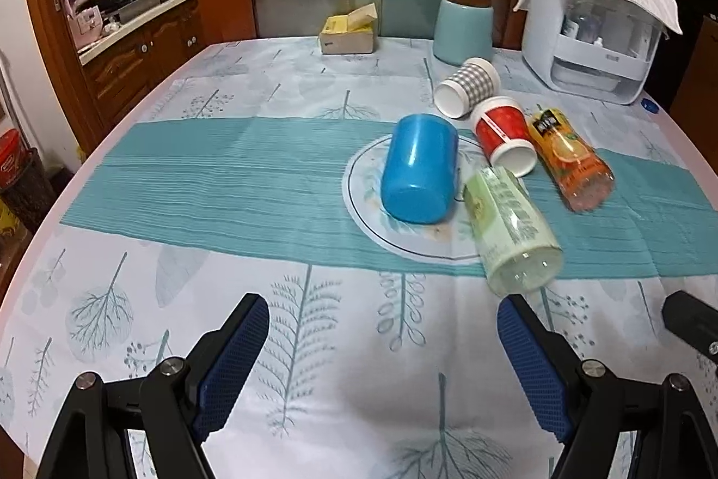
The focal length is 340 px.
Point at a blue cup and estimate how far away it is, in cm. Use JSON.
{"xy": [420, 173], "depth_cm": 28.8}
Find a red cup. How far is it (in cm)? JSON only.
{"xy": [504, 135], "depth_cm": 34.0}
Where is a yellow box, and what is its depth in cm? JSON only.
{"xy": [349, 34], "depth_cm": 57.3}
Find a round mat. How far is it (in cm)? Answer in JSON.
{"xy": [415, 244], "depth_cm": 30.4}
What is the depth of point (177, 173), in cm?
35.9
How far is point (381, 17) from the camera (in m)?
0.685
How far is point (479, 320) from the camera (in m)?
0.252
